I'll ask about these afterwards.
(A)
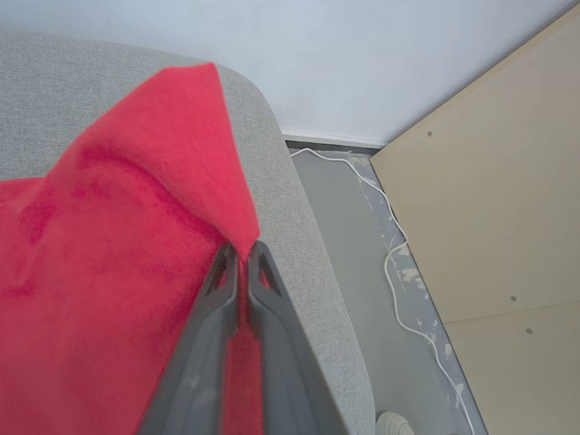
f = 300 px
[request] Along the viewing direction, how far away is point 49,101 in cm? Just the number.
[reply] 22.8
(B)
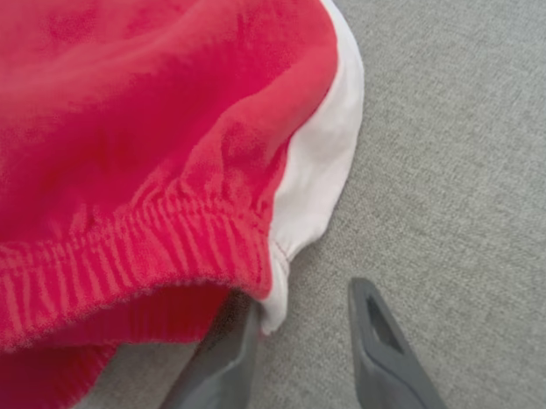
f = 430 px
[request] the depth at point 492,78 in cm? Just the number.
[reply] 15.0
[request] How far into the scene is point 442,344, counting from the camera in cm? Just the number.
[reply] 10.1
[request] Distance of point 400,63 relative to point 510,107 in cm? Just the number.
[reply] 4.2
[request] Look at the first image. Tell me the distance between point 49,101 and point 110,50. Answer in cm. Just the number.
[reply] 10.6
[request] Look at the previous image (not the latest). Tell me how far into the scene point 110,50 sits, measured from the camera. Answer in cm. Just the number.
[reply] 29.6
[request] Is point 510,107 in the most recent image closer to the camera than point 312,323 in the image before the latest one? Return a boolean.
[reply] True
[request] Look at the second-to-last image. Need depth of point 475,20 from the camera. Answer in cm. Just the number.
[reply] 64.9
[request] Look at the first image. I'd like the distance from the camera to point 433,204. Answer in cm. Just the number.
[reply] 93.2
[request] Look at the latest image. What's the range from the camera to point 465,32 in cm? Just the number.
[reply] 16.7
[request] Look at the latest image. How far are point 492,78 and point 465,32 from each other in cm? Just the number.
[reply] 2.8
